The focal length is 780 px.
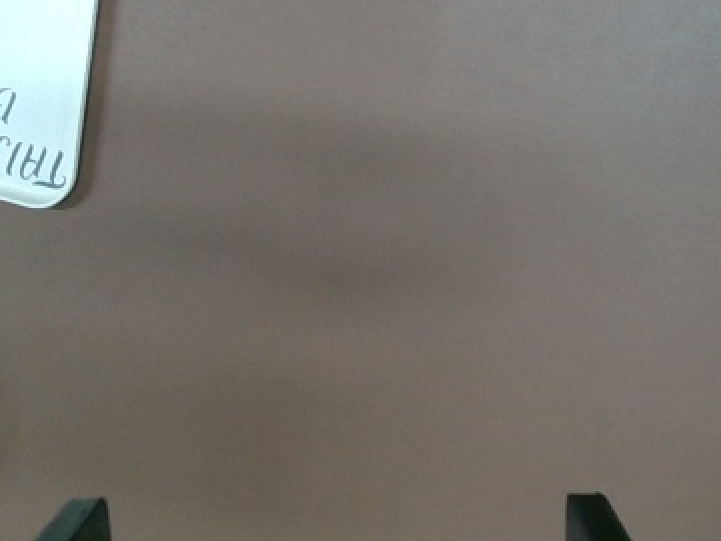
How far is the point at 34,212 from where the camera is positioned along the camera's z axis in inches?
24.61

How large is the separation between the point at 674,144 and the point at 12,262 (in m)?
0.519

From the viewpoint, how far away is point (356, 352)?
0.600 metres

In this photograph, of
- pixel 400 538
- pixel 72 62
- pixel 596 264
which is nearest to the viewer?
pixel 596 264

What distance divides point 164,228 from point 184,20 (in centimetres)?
15.8

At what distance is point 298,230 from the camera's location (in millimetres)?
584

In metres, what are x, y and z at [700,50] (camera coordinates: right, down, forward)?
(0.226, -0.146, 0.495)

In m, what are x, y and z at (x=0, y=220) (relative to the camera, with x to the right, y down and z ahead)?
(-0.290, -0.041, 0.633)

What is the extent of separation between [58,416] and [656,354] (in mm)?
486

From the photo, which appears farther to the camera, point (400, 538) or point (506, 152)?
point (400, 538)

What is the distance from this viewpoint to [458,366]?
586 mm

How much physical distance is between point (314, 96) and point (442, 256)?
0.488 ft

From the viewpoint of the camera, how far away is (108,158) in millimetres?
601

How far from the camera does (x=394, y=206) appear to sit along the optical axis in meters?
0.565

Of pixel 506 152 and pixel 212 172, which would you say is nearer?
pixel 506 152

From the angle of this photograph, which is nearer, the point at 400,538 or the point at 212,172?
the point at 212,172

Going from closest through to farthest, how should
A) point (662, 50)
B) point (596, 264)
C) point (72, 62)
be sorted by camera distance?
1. point (662, 50)
2. point (596, 264)
3. point (72, 62)

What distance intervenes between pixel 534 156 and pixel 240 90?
0.717ft

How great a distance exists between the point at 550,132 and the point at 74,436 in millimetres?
464

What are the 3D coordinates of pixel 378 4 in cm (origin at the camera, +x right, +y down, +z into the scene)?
(1.3, -18.6, 53.0)

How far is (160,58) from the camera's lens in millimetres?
572

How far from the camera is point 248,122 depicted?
571mm

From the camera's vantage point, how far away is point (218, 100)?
571 millimetres
